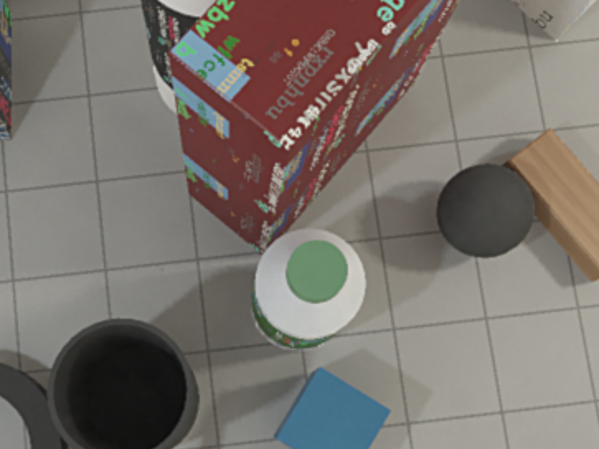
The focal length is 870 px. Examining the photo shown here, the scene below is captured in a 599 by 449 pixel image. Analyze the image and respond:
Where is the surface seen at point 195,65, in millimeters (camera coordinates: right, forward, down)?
(-42, 348, -63)

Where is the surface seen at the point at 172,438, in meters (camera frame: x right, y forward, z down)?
(-0.061, 0.407, 0.103)

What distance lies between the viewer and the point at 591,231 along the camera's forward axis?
54.5 cm

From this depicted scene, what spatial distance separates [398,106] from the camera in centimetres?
58.0

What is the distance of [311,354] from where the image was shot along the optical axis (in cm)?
53.6

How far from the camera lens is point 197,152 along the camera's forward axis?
0.449m

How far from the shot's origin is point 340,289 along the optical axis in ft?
1.400

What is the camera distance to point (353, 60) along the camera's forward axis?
1.163ft

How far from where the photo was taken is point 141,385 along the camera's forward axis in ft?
1.701

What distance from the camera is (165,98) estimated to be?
0.556 meters
